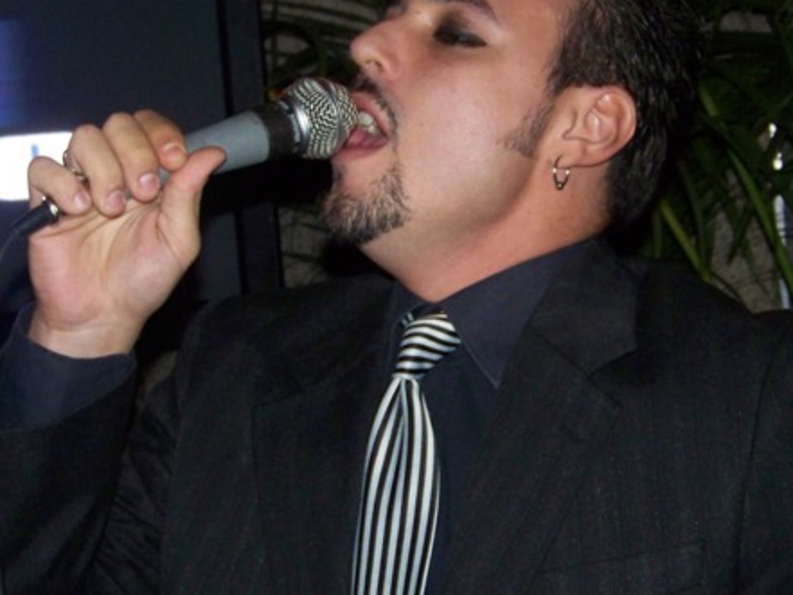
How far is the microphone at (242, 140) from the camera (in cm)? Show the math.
Edges: (25, 234), (341, 84)
Actual size parallel to the image plane ≈ 20.7 cm
Size in pixels = √((341 - 25)² + (234 - 84)²) = 350 px
Focal length ≈ 1830 px
Depth = focal length · actual size / size in pixels = 1830 · 20.7 / 350 = 108.2 cm
